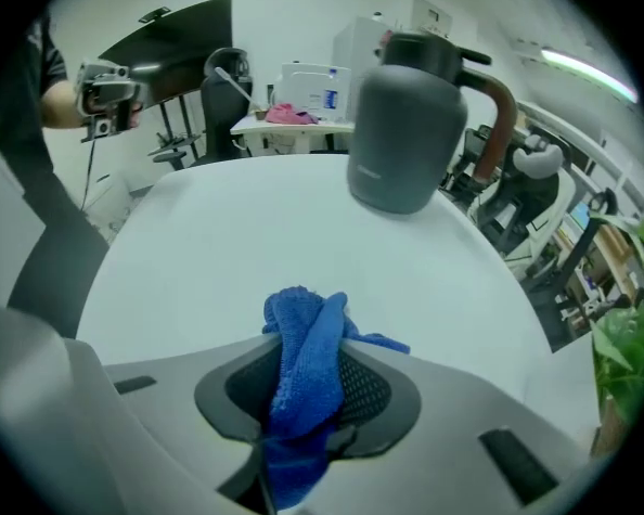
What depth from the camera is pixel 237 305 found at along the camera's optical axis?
4.78 inches

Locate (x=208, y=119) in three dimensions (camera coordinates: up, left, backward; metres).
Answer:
(0.679, 0.551, -0.550)

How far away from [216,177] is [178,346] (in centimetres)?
28.4

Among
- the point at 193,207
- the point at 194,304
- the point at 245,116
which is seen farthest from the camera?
the point at 245,116

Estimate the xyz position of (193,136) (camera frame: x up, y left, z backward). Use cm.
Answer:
(109.5, 114.6, -101.4)

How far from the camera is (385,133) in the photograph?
0.455 feet

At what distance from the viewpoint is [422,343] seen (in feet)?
0.375

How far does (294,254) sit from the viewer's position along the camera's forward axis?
0.521ft

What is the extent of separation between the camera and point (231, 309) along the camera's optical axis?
4.66 inches

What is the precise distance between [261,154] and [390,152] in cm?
188.2

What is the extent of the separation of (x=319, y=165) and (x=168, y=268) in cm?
30.2

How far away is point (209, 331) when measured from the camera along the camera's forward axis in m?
0.105

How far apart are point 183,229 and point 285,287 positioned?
0.159 meters

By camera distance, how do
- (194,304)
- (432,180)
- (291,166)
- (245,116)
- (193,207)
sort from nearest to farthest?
(194,304) → (432,180) → (193,207) → (291,166) → (245,116)

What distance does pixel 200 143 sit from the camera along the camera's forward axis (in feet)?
3.637

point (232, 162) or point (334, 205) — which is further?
point (232, 162)

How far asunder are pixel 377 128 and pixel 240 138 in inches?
42.60

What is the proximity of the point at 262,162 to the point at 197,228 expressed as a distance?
8.20 inches

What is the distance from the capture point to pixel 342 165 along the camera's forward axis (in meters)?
0.312

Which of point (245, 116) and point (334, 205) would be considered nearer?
point (334, 205)

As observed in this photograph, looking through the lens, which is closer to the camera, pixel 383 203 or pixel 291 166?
pixel 383 203

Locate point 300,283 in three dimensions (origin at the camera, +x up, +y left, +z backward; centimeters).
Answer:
(-2.3, 1.8, -14.0)

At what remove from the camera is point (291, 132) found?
0.634m
